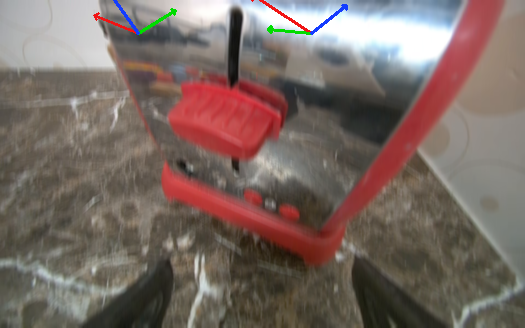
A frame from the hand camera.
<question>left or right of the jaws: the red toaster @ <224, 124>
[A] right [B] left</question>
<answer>[B]</answer>
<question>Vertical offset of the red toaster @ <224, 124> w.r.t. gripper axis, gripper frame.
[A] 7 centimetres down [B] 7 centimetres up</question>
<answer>[B]</answer>
